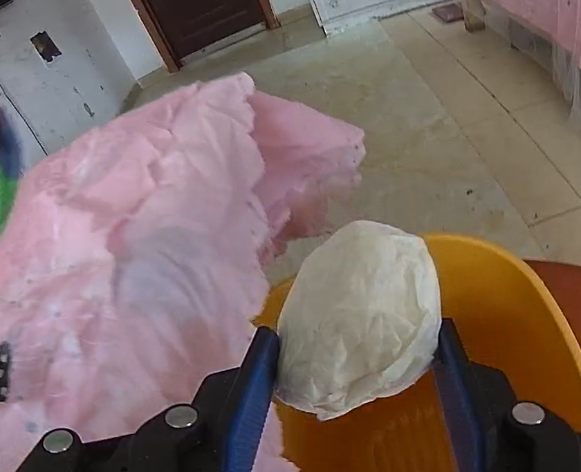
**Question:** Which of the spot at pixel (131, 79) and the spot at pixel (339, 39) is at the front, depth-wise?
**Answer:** the spot at pixel (339, 39)

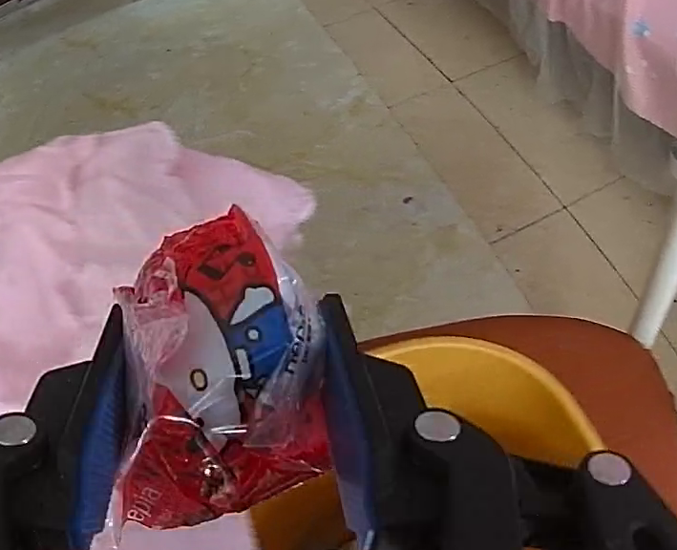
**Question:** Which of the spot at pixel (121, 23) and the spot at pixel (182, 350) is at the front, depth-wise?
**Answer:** the spot at pixel (182, 350)

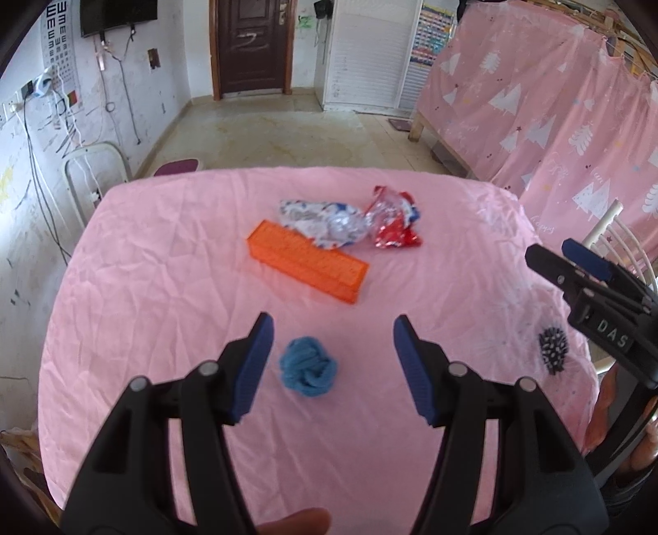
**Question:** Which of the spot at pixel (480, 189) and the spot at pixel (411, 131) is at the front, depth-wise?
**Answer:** the spot at pixel (480, 189)

